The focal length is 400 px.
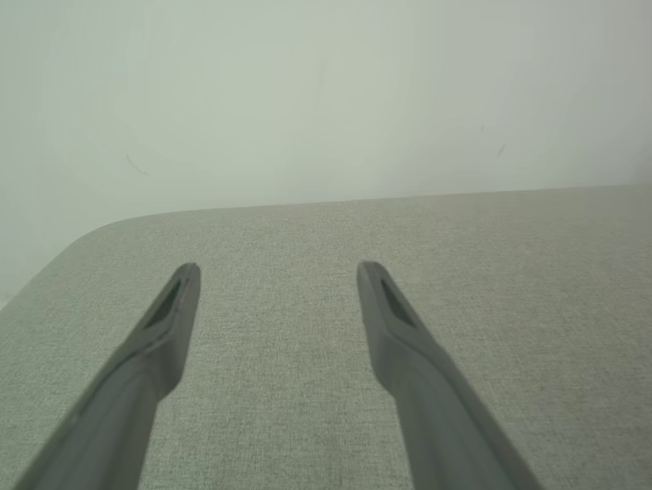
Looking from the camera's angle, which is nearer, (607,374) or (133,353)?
(133,353)

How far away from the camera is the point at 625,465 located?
0.20 meters

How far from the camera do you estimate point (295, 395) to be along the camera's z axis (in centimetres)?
24.1

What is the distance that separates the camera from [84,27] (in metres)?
0.54

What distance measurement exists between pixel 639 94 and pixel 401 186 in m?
0.36

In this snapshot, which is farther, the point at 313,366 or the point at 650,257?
the point at 650,257

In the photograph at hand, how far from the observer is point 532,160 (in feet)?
2.19

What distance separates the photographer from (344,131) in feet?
2.07

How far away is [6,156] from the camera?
2.048ft

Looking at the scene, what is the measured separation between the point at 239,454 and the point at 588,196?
45.6 centimetres

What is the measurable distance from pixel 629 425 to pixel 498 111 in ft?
1.68

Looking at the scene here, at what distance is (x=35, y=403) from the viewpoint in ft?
0.79

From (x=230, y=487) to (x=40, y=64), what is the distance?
26.63 inches

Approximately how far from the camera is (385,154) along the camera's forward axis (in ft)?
2.14

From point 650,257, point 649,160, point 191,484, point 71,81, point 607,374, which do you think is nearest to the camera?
point 191,484

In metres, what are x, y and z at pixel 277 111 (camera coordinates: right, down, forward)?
(-0.075, -0.206, 0.612)

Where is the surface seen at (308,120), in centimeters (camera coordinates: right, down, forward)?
(-2.8, -19.3, 62.1)

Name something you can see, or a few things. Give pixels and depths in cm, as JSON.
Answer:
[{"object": "desk", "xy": [565, 318], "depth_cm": 28.6}]
